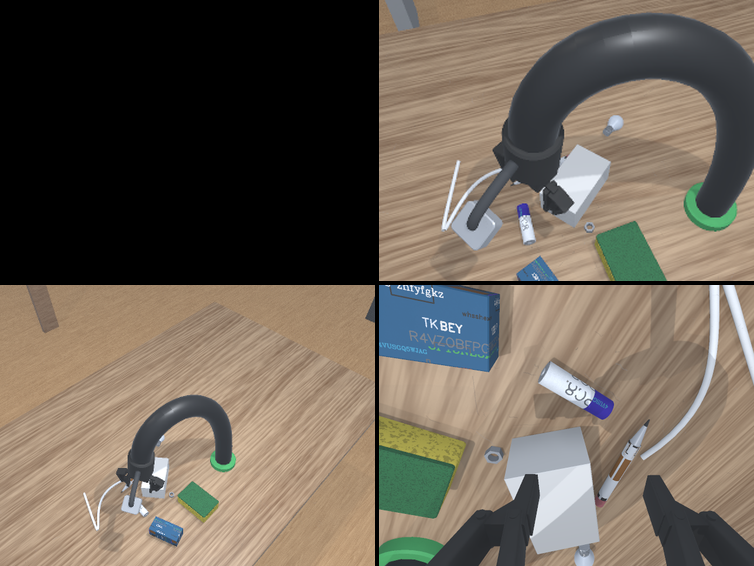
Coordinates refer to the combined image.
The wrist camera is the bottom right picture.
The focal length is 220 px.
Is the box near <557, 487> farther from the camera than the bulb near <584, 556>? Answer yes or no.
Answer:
No.
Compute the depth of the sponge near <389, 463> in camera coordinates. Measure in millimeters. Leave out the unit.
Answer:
182
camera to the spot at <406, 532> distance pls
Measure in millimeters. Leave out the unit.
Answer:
292
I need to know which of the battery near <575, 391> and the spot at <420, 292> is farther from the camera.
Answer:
battery near <575, 391>
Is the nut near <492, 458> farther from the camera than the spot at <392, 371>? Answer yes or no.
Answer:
Yes.
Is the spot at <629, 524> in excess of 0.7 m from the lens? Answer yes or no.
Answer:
No.
